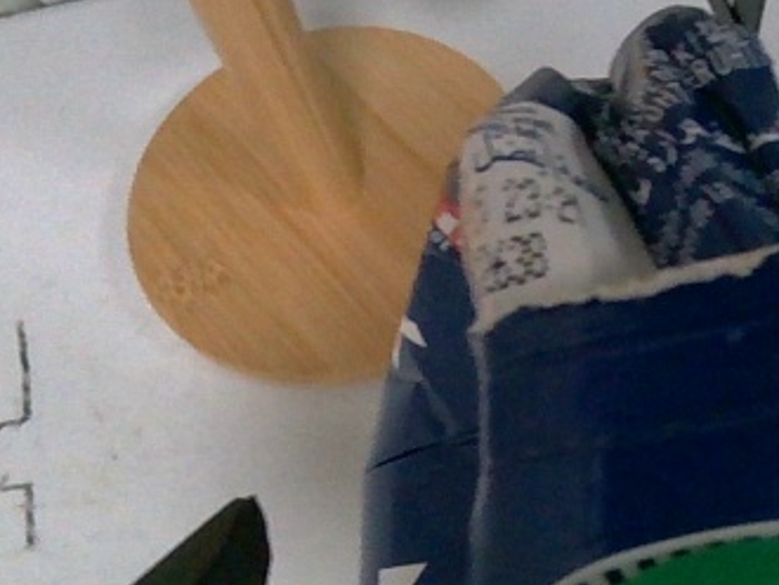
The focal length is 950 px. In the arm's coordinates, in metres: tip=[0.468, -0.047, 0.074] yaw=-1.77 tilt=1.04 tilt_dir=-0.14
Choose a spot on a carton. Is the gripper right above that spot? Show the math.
Carton: at (659, 411)
Where the gripper would land: (596, 506)
Error right in the image: about 0.004 m
Error up in the image: about -0.007 m, ignoring height (the point only appears above the landing spot because of the viewpoint)
Image right, in the arm's axes = (cos(yaw), sin(yaw)) = (cos(-1.77), sin(-1.77)) = (-0.198, -0.980)
Image up, in the arm's axes = (-sin(yaw), cos(yaw)) = (0.980, -0.198)
Move = error right * image right + error up * image up = 0.004 * (-0.198, -0.980) + (-0.007) * (0.980, -0.198) = (-0.008, -0.003) m
Goal = tip + move = (0.468, -0.047) + (-0.008, -0.003) = (0.460, -0.050) m
Length of the move = sqrt((-0.008)^2 + (-0.003)^2) = 0.009 m
Lined up (within 0.02 m)? 0.009 < 0.02, so yes
